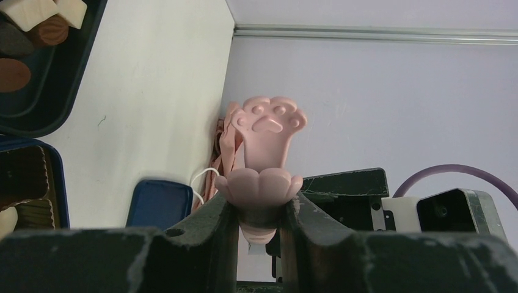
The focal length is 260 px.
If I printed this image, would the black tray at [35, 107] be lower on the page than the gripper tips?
No.
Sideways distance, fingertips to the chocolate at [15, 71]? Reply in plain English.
Something like 19.0 cm to the left.
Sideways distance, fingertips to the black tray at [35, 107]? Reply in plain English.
Something like 20.2 cm to the left.
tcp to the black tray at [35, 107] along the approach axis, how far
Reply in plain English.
Approximately 9.7 cm.
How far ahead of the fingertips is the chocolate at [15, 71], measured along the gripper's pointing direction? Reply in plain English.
Approx. 9.5 cm.
